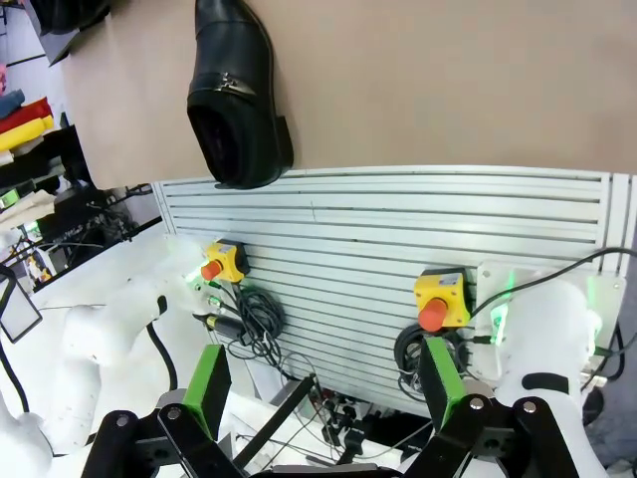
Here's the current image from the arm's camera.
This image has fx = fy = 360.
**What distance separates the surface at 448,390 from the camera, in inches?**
4.1 inches or so.

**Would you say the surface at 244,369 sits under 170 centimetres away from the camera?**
yes

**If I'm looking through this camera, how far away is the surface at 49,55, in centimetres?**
I'd estimate 57.8 centimetres.

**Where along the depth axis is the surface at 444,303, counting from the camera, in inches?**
About 20.4 inches from the camera.

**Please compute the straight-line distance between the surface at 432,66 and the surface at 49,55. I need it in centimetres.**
About 82.0 centimetres.

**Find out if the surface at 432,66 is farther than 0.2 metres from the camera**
yes

